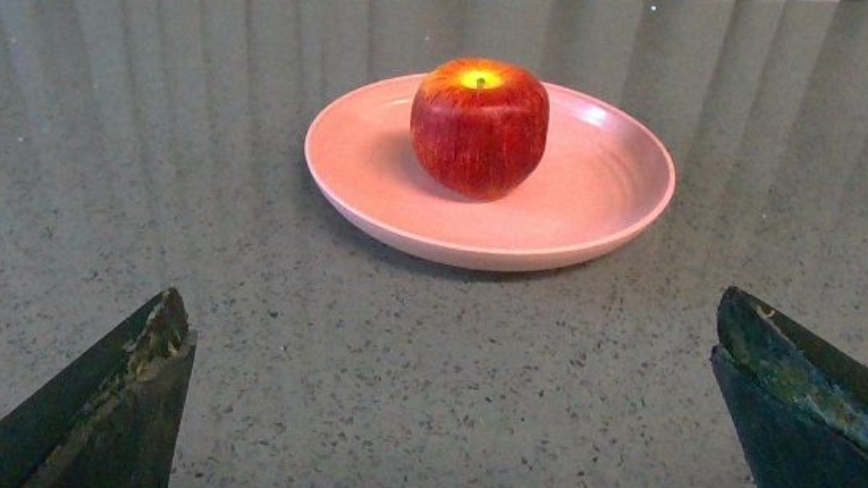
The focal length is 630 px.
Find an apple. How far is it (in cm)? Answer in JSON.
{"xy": [479, 129], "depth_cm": 30.0}
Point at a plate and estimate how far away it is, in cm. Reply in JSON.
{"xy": [594, 197], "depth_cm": 34.0}
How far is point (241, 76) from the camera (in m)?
0.500
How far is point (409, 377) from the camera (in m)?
0.237
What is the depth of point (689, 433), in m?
0.216
